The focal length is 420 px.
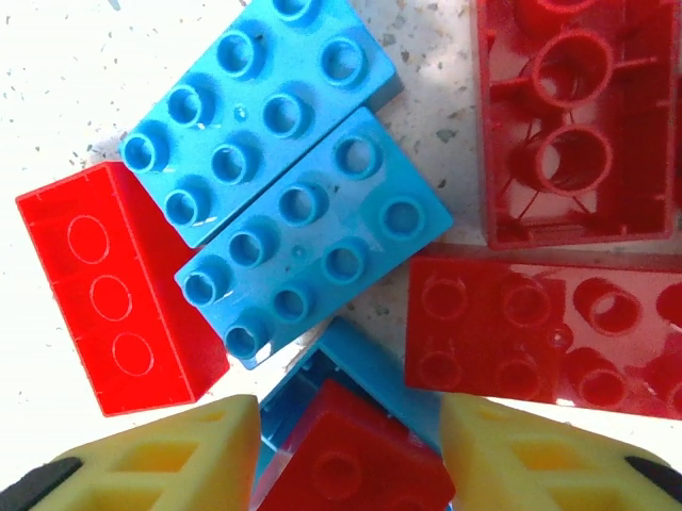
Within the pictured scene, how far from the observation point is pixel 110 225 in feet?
0.34

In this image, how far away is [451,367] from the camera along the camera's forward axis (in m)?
0.09

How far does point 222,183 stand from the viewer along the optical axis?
0.10 metres

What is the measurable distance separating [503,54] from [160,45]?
8.9cm

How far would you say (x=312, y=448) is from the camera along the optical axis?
0.263 ft

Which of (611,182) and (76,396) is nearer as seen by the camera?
(611,182)

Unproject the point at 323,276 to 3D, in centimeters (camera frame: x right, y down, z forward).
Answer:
(-0.4, 0.4, 9.5)

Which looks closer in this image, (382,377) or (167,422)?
(167,422)

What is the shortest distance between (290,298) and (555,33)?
0.256ft

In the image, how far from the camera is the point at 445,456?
0.09 meters

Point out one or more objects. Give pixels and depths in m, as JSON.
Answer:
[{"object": "red brick", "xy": [346, 467], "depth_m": 0.081}]

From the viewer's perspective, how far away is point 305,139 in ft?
0.30

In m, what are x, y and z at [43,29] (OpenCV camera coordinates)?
(-0.087, -0.067, 0.120)

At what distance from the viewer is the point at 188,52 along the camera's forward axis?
112mm

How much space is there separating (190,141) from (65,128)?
5.8 cm

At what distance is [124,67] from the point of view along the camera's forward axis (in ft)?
0.38

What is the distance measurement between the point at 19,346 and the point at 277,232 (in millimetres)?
121

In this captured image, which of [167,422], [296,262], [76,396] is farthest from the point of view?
[76,396]
